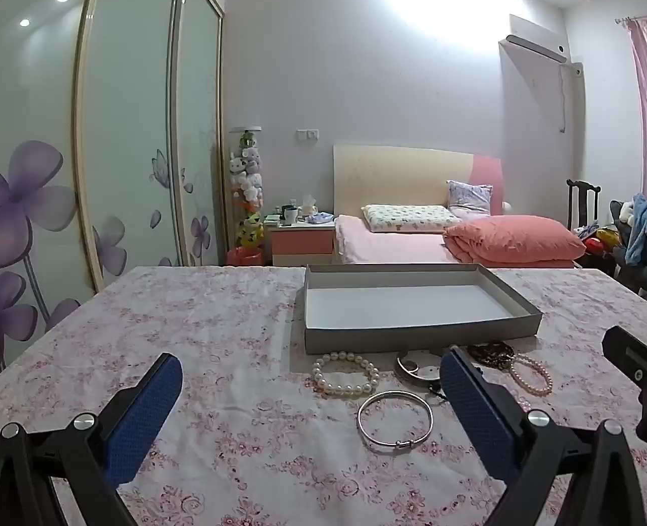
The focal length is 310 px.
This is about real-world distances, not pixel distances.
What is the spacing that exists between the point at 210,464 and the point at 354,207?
2294mm

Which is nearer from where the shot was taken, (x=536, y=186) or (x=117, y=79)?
(x=117, y=79)

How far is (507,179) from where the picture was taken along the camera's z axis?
240.2 centimetres

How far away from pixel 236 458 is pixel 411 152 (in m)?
2.44

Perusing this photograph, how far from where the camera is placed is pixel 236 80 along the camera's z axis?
2.11 metres

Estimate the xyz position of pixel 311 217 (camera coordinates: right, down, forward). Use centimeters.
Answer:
(-8.4, -33.4, 226.5)

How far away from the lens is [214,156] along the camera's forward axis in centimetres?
212.7

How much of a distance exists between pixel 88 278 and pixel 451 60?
2877mm

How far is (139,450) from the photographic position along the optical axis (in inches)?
2.62

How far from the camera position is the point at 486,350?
33.5cm

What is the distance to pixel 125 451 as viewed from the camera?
0.197ft

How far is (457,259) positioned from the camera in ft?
5.13

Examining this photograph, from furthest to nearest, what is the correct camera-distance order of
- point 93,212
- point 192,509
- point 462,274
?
1. point 93,212
2. point 462,274
3. point 192,509

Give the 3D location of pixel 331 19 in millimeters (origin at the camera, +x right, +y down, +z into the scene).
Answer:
(85, -1978, 1962)

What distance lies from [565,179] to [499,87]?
1183 mm

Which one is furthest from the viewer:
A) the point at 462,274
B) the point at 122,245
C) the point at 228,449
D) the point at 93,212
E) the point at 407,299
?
the point at 122,245

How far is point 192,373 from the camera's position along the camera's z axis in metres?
0.30

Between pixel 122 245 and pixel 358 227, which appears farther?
pixel 358 227

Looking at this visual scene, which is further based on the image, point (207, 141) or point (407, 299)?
point (207, 141)

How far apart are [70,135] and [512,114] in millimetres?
3109

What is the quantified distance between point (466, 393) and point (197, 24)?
7.494 ft

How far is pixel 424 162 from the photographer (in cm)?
229.8

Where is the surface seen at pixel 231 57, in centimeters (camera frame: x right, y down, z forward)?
(-72.3, -166.8, 203.4)
